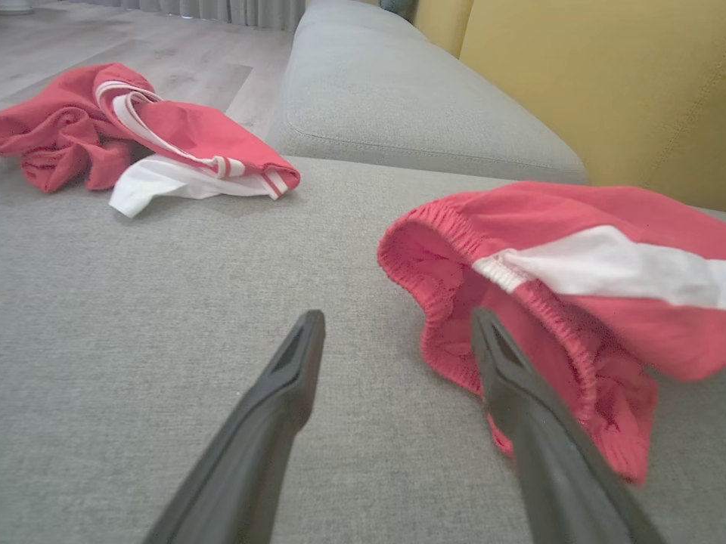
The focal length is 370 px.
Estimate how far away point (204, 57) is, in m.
2.016
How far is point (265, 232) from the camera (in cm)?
25.3
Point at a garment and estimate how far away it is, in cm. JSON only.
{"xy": [628, 285], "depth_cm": 14.4}
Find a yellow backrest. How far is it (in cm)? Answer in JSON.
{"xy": [689, 91], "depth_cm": 54.0}
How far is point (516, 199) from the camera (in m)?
0.165
